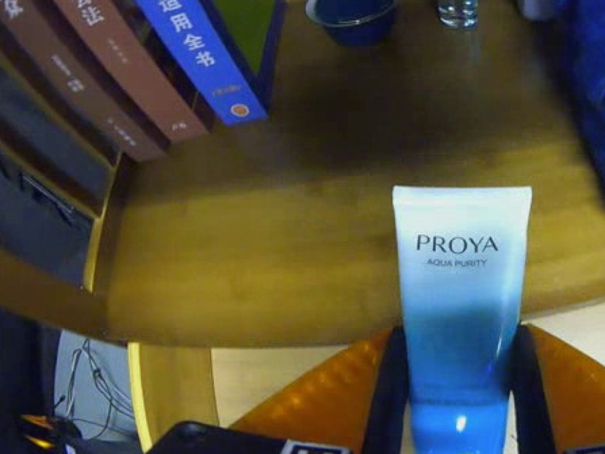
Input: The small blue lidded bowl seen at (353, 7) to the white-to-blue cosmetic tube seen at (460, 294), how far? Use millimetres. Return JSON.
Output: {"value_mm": 272}
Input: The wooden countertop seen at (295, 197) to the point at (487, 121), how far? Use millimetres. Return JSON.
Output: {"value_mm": 142}
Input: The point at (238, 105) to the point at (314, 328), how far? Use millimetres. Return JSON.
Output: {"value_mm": 188}
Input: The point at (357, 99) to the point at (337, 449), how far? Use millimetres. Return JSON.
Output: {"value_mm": 286}
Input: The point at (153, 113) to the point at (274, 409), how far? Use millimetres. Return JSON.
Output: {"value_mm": 283}
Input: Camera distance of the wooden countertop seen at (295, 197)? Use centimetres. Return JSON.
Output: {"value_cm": 29.6}
